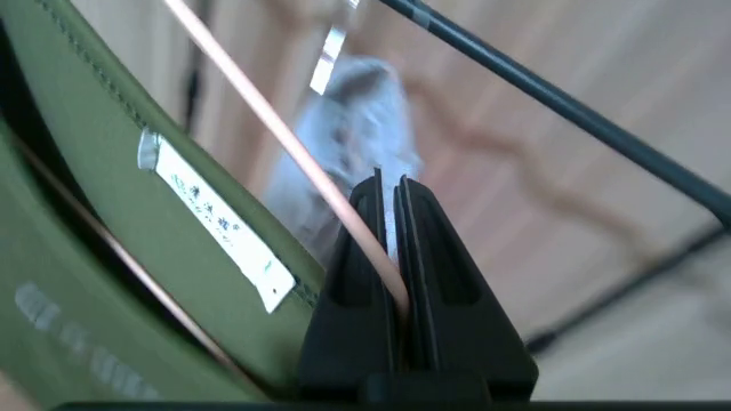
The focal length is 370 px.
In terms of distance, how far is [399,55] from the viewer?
2.131 ft

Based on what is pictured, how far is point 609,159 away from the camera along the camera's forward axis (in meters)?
0.642

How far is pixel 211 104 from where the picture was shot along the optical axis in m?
0.868

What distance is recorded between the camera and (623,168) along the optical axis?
0.642 m

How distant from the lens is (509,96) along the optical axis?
0.632m

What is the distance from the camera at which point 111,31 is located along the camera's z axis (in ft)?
2.684
